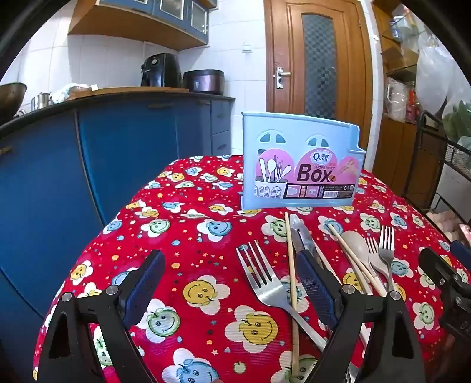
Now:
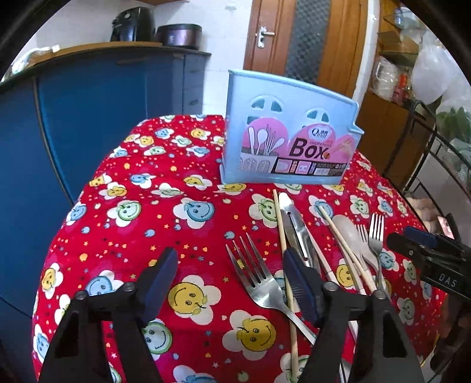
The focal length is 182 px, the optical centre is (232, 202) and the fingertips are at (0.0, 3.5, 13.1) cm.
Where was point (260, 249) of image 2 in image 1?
[270, 259]
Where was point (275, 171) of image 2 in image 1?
[286, 196]
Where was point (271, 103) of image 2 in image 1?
[275, 136]
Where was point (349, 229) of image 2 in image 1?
[359, 243]
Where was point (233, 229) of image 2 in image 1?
[247, 242]
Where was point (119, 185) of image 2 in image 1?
[153, 209]
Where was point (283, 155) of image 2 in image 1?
[292, 181]
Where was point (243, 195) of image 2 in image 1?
[258, 217]
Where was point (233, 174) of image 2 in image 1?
[251, 201]
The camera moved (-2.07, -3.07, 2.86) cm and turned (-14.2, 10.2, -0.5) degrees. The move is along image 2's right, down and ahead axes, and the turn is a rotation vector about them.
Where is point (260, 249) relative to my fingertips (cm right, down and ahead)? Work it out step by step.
In image 1: (270, 259)
Lens distortion: small
Without the rotation = (270, 259) rotated by (14.2, -10.2, 0.5) degrees = (236, 212)
Disparity in y = 212 - 249 = -37 px
Pixels from centre = 212 - 202 = 10 px
Depth = (focal length × move down - pixels from centre × move ahead) / disparity = (182 × (-3.07) - 10 × 2.86) / (-37) = (-558.74 - 28.6) / (-37) = -587.34 / (-37) = 15.9 cm
Right of the camera ≈ 2.6 cm
Down from the camera ≈ 4.3 cm
From the fingertips = (right, down, depth) - fingertips = (2.6, 4.3, 15.9) - (0.0, 3.5, 13.1) = (2.6, 0.8, 2.8) cm
Would the fingertips close on that exact spot? no
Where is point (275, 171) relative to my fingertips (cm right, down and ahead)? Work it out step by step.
In image 1: (286, 196)
Lens distortion: small
Without the rotation = (286, 196) rotated by (14.2, -10.2, 0.5) degrees = (254, 151)
Disparity in x = 254 - 275 = -21 px
Pixels from centre = 254 - 232 = 22 px
Depth = (focal length × move right - pixels from centre × move ahead) / disparity = (182 × (-2.07) - 22 × 2.86) / (-21) = (-376.74 - 62.92) / (-21) = -439.66 / (-21) = 20.9 cm
Right of the camera = (x - centre x) × depth / focal length = (275 - 232) × 20.9 / 182 = 4.9 cm
Down from the camera = (y - centre y) × depth / focal length = (171 - 202) × 20.9 / 182 = -3.6 cm
From the fingertips = (right, down, depth) - fingertips = (4.9, -3.6, 20.9) - (0.0, 3.5, 13.1) = (4.9, -7.1, 7.8) cm
Would the fingertips close on that exact spot? no
